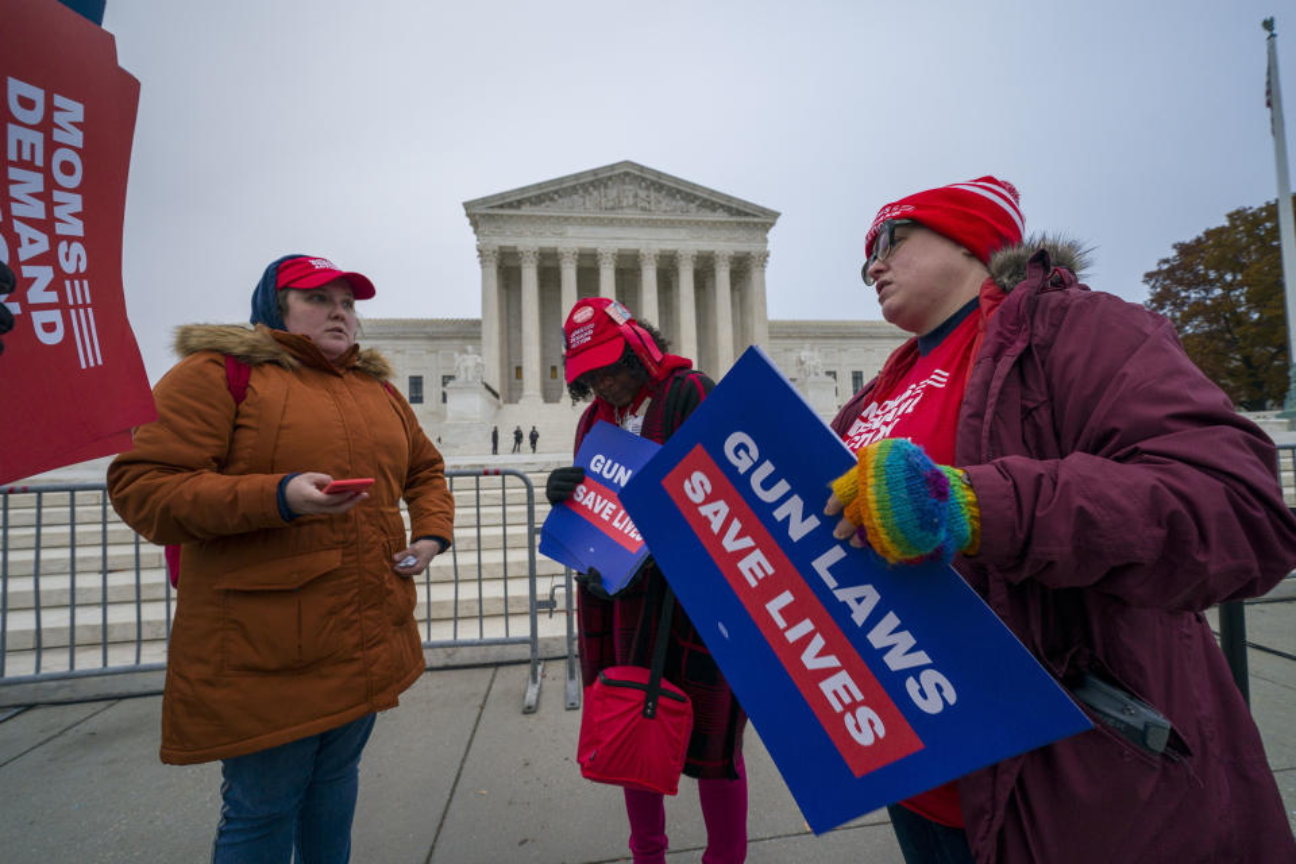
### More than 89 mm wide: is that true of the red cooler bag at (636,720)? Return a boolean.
True

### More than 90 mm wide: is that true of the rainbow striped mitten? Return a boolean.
True

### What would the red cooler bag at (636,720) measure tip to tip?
405 mm

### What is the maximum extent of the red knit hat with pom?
241 mm

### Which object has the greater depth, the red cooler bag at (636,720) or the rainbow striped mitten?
The red cooler bag

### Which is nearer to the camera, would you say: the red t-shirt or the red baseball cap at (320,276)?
The red t-shirt

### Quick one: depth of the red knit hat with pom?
1044 mm

